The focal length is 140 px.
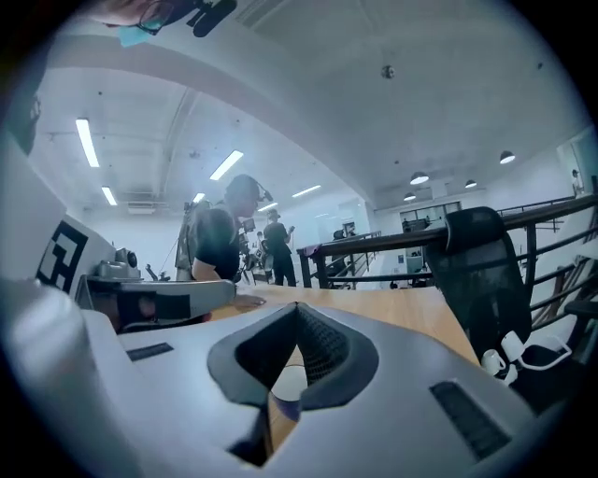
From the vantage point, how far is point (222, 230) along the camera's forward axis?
0.677m

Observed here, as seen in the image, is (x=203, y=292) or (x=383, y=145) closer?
(x=203, y=292)

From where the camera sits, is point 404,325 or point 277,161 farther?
point 277,161

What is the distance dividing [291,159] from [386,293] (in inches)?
173.33

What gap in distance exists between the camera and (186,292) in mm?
91

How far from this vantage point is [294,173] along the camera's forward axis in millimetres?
4769

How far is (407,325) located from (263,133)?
390.7 cm

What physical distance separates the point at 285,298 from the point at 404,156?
4408mm

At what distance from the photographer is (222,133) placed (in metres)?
2.470

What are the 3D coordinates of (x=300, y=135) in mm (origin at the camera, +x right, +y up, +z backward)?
(17, 1118, -1361)

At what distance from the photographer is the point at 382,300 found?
545 mm

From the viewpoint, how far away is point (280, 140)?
3.210 metres

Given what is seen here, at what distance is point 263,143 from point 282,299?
147.00 inches

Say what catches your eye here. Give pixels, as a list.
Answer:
- white cup (290, 381)

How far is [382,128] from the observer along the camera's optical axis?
2.194m

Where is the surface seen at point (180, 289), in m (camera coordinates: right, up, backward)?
(-0.093, -0.041, -0.088)

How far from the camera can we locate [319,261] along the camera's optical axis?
3.253 feet

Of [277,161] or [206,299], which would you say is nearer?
[206,299]
